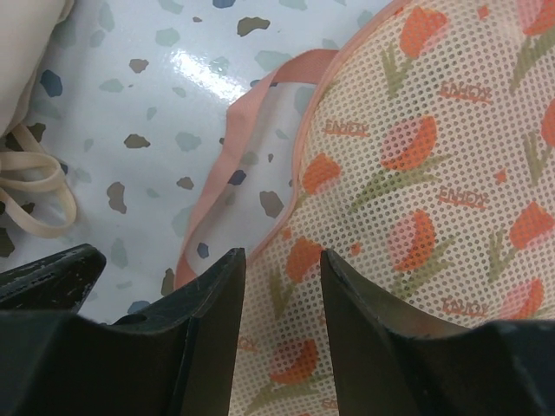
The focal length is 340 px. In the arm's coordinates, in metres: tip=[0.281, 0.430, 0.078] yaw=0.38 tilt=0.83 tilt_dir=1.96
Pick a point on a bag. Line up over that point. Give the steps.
Bag: at (434, 155)
Going straight down, the gripper lands at: (282, 246)
Gap right in the image ~ 0.071 m
Gap up in the image ~ 0.045 m
Image right, in the arm's axes = (cos(yaw), sin(yaw)) = (cos(0.38), sin(0.38)) = (0.929, 0.371)
Image up, in the arm's axes = (-sin(yaw), cos(yaw)) = (-0.371, 0.929)
Move = gap right * image right + gap up * image up = 0.071 * (0.929, 0.371) + 0.045 * (-0.371, 0.929) = (0.049, 0.068) m
Target = tip + move = (0.281, 0.430) + (0.049, 0.068) = (0.330, 0.498) m
Length of the move = sqrt(0.049**2 + 0.068**2) = 0.084 m
Lined up before the move (within 0.02 m)? 0.084 >= 0.02, so no
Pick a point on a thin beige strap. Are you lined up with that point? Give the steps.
Thin beige strap: at (34, 198)
Going straight down, the gripper lands at: (282, 246)
Gap right in the image ~ -0.150 m
Gap up in the image ~ 0.024 m
Image right, in the arm's axes = (cos(yaw), sin(yaw)) = (cos(0.38), sin(0.38)) = (0.929, 0.371)
Image up, in the arm's axes = (-sin(yaw), cos(yaw)) = (-0.371, 0.929)
Move = gap right * image right + gap up * image up = -0.150 * (0.929, 0.371) + 0.024 * (-0.371, 0.929) = (-0.148, -0.033) m
Target = tip + move = (0.281, 0.430) + (-0.148, -0.033) = (0.133, 0.397) m
Length of the move = sqrt((-0.148)**2 + (-0.033)**2) = 0.152 m
Lined up (within 0.02 m)? 0.152 >= 0.02, so no
